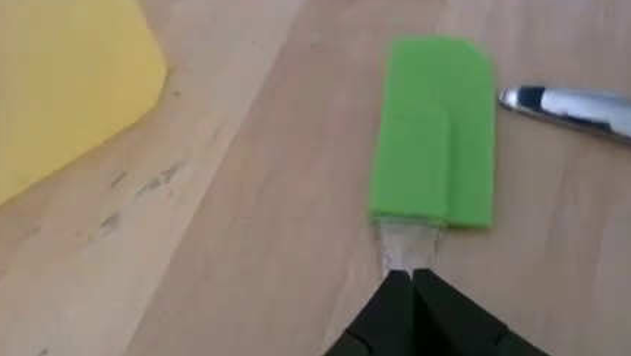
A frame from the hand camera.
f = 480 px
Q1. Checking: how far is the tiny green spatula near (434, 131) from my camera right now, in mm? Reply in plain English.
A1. Roughly 120 mm.

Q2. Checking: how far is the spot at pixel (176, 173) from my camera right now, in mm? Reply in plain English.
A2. Roughly 132 mm.

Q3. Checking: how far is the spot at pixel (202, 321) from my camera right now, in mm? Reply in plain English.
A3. Roughly 113 mm.

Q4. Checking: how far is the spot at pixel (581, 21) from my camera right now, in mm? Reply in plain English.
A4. Roughly 127 mm.

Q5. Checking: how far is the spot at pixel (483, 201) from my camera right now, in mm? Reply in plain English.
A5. Roughly 111 mm.

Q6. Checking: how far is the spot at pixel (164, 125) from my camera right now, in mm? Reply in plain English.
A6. Roughly 140 mm.

